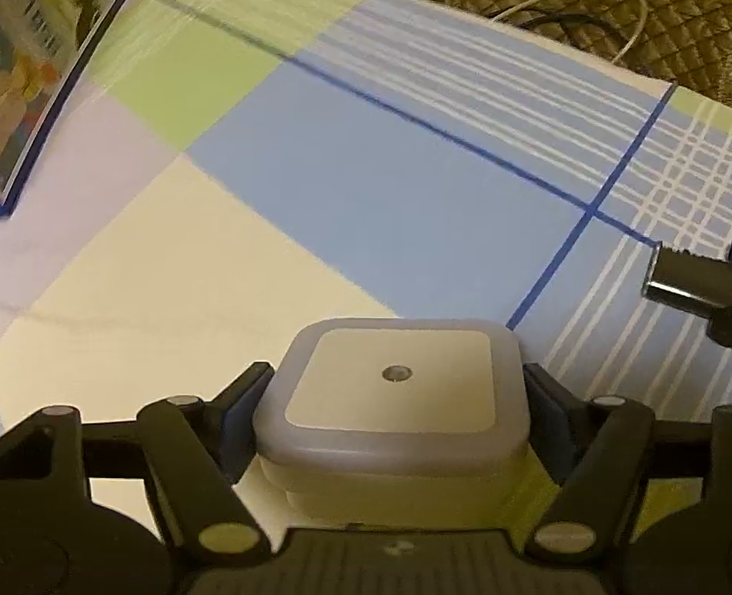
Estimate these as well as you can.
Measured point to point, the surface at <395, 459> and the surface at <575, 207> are 13 cm apart.
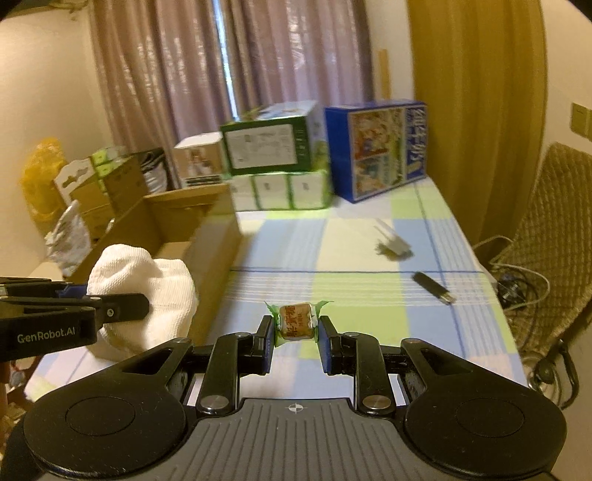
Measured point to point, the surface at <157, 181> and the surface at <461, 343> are 177 cm apart.
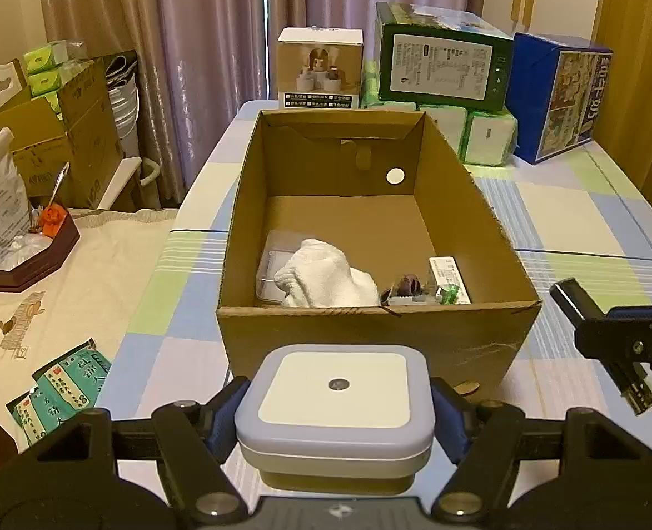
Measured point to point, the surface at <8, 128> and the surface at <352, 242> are 95 cm apart.
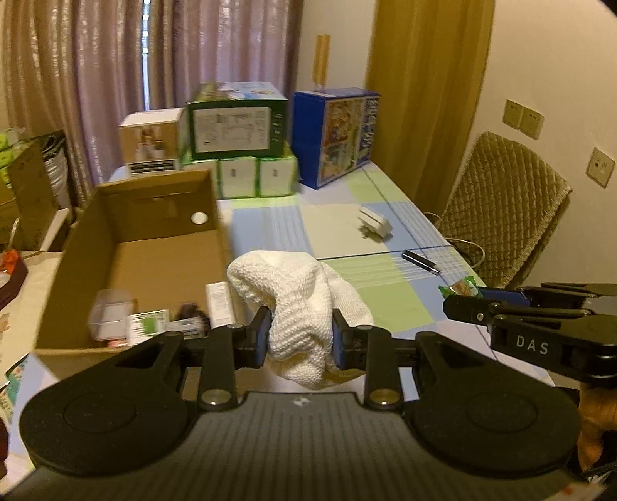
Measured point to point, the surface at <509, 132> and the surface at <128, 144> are 115 cm apart.
